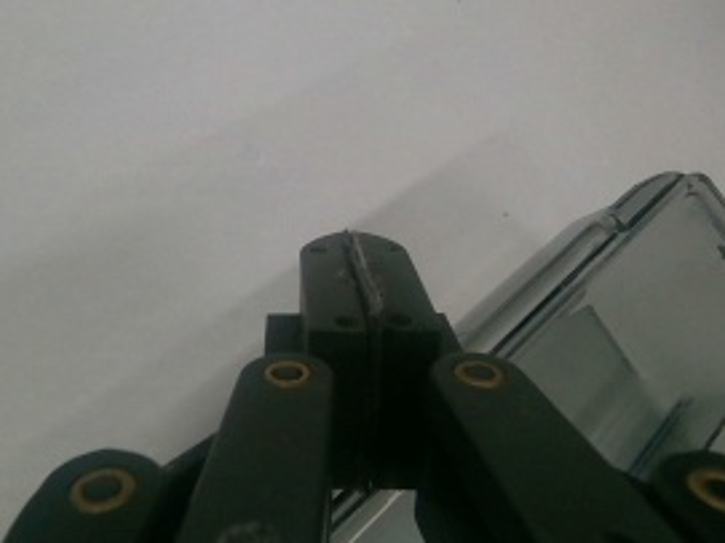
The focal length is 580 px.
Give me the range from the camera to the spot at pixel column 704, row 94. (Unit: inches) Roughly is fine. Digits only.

10

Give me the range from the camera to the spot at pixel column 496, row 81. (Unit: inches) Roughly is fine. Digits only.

8

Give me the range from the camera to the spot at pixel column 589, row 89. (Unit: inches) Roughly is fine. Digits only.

9

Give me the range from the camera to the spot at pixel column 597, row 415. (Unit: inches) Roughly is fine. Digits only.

7

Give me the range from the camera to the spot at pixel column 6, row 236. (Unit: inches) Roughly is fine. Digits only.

5

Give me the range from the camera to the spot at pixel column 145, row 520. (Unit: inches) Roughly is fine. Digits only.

2

